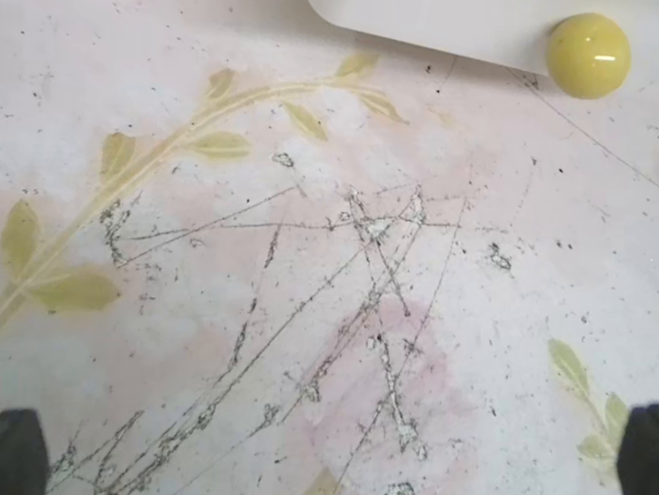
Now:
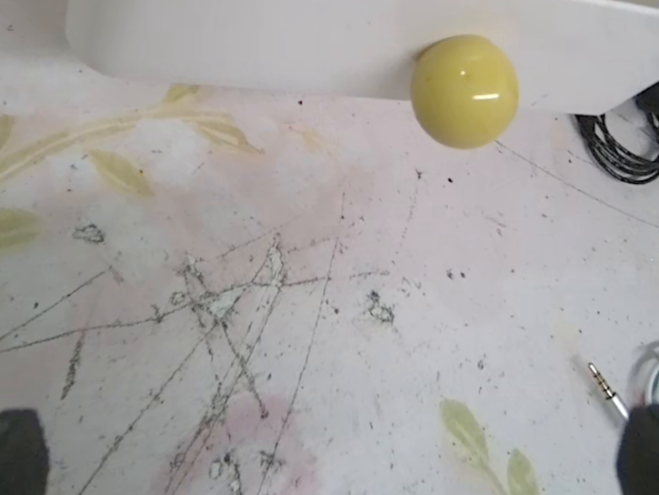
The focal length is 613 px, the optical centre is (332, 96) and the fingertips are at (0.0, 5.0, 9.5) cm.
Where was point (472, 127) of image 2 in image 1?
[592, 80]
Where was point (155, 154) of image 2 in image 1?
[330, 112]
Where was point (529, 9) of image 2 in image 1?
out of view
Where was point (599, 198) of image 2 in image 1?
out of view
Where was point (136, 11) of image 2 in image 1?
out of view
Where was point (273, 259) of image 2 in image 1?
[415, 203]
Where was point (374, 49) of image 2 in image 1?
[523, 20]
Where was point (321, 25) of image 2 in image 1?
out of view
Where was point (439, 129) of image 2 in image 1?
[566, 82]
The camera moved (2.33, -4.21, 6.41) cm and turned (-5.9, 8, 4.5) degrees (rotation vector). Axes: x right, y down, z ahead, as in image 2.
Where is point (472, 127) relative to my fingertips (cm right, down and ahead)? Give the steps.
In image 1: (592, 80)
Lens distortion: small
Corrected for the turn = (592, 80) rotated by (5.9, -8, -4.5) degrees = (494, 2)
Shift in y = 2 − 127 = -125 px
Pixels from centre = 2 − 96 = -94 px
Depth = (focal length × move down − pixels from centre × move ahead) ÷ shift = (613 × (-4.21) − (-94) × 6.41) ÷ (-125) = (-2580.73 − (-602.54)) ÷ (-125) = -1978.19 ÷ (-125) = 15.8 cm
Right of the camera = (x − centre x) × depth ÷ focal length = (472 − 332) × 15.8 ÷ 613 = 3.6 cm
Down from the camera = (y − centre y) × depth ÷ focal length = (127 − 96) × 15.8 ÷ 613 = 0.8 cm
From the fingertips = (right, down, depth) − fingertips = (3.6, 0.8, 15.8) − (0.0, 5.0, 9.5) = (3.6, -4.2, 6.3) cm
Between the fingers? no
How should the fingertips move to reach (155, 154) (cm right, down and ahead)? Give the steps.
In image 1: (330, 112)
Lens distortion: small
Corrected for the turn = (330, 112) rotated by (5.9, -8, -4.5) degrees = (242, 52)
Shift in y = 52 − 154 = -102 px
Pixels from centre = 52 − 96 = -44 px
Depth = (focal length × move down − pixels from centre × move ahead) ÷ shift = (613 × (-4.21) − (-44) × 6.41) ÷ (-102) = (-2580.73 − (-282.04)) ÷ (-102) = -2298.69 ÷ (-102) = 22.5 cm
Right of the camera = (x − centre x) × depth ÷ focal length = (155 − 332) × 22.5 ÷ 613 = -6.5 cm
Down from the camera = (y − centre y) × depth ÷ focal length = (154 − 96) × 22.5 ÷ 613 = 2.1 cm
From the fingertips = (right, down, depth) − fingertips = (-6.5, 2.1, 22.5) − (0.0, 5.0, 9.5) = (-6.5, -2.9, 13.0) cm
Between the fingers? no
